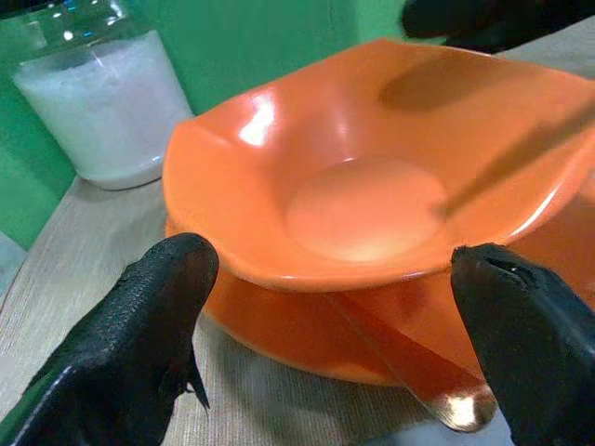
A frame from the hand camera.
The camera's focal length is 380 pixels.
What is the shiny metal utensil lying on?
It is lying on the lower orange dish, underneath the tilted one.

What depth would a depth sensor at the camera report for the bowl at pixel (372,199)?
8.3 inches

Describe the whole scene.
A shiny orange bowl is tilted above another orange dish, with a metal utensil between them and black gripper fingers on either side. They are on a greyish, woven-looking surface. A clear jar holding something white stands behind them, in front of a green background.

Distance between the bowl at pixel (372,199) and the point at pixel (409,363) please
4.1 inches

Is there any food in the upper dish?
No, the upper dish is empty.

